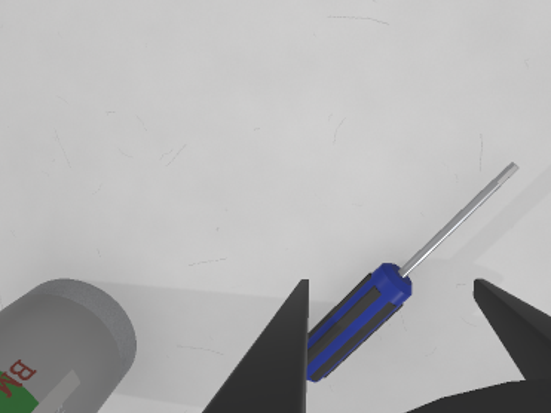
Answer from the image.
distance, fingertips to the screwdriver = 4.1 cm.
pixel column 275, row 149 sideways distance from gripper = 4.5 cm to the left.
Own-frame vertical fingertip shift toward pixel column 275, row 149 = Up.
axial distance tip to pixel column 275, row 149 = 5.4 cm.
